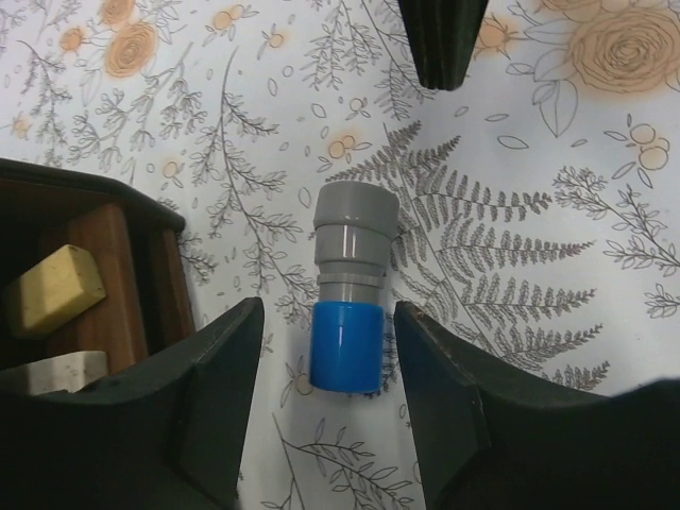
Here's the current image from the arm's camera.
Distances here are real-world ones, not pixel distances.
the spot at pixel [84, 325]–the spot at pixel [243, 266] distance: 7 cm
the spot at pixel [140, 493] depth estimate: 6 cm
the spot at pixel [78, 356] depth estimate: 14 cm
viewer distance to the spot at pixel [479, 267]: 16 cm
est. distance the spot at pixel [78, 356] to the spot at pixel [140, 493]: 10 cm
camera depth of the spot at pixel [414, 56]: 12 cm
